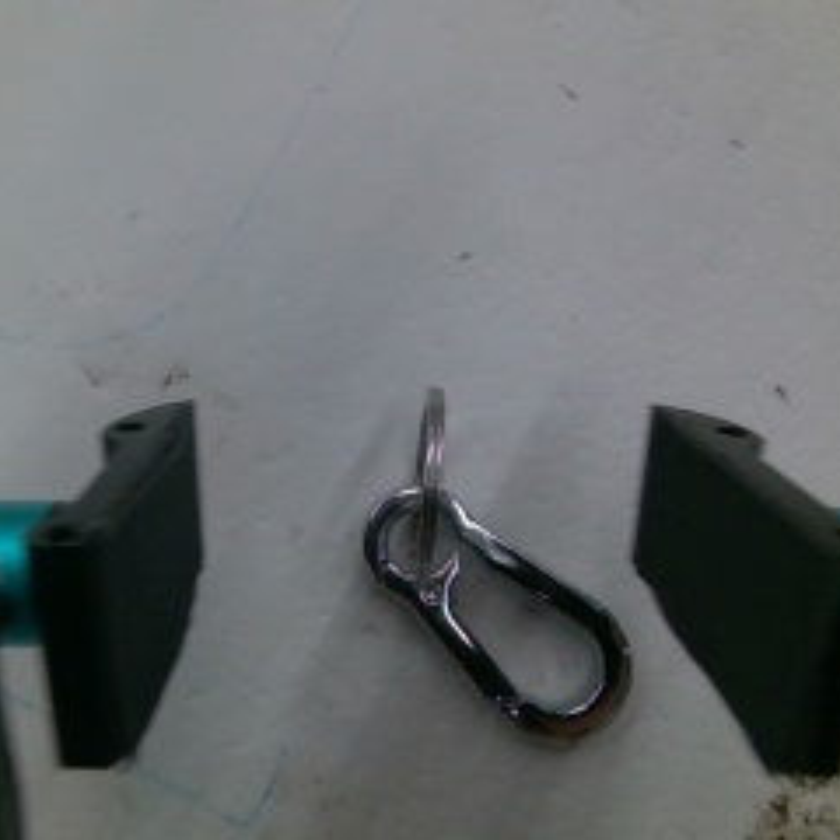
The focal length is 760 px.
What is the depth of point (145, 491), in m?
0.08
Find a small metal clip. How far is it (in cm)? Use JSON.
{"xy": [421, 586], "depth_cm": 12.5}
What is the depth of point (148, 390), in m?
0.14
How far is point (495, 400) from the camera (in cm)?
13.2
